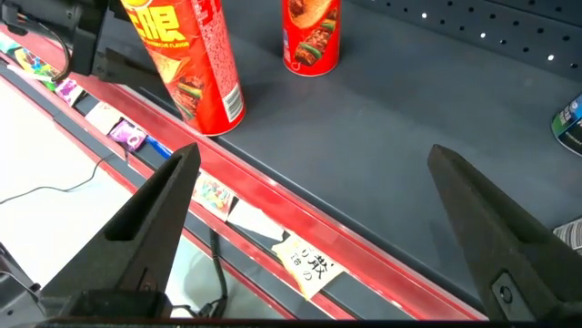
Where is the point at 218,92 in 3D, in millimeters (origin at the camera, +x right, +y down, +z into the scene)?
(-61, -64, 257)

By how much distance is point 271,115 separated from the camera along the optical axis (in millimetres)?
311

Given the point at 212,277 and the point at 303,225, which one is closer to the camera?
the point at 303,225

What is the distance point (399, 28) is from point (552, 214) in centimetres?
26.9

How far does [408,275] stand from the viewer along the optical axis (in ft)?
0.734

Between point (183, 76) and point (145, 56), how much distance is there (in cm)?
18.3

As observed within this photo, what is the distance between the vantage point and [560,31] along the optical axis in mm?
309

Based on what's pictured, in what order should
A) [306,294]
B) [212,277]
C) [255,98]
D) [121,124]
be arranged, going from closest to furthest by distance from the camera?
[255,98]
[306,294]
[121,124]
[212,277]

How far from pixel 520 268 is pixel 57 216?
159.8 centimetres

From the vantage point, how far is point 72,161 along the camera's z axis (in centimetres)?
138.0

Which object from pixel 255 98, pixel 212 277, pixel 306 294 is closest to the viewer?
pixel 255 98

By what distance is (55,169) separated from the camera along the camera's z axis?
137.3 cm

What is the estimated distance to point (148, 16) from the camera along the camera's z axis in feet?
0.616

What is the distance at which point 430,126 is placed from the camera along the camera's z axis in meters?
0.297

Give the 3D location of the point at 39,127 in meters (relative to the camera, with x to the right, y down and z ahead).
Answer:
(-1.246, -0.204, 1.488)

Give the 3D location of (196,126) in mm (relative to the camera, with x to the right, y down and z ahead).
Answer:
(-89, -40, 288)

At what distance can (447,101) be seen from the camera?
0.314 metres

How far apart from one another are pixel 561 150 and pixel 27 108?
2064 millimetres

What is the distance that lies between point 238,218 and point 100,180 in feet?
3.172

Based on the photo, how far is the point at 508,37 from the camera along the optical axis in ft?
1.110

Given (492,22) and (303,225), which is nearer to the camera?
(303,225)

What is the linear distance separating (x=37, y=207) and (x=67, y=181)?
0.150 metres

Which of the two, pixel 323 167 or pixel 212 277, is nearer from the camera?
pixel 323 167
